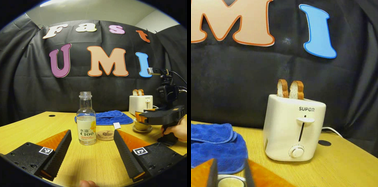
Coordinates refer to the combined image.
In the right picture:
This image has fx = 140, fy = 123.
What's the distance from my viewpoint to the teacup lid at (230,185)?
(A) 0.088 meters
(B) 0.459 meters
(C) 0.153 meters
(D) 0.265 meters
A
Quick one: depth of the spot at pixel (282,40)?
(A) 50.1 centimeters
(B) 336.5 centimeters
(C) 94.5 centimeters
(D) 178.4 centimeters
A
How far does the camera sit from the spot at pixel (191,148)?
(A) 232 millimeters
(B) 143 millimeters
A
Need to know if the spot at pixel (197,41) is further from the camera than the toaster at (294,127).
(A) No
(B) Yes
B
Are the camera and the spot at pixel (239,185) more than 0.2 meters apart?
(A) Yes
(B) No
B
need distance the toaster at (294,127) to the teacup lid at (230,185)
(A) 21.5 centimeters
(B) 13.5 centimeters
A
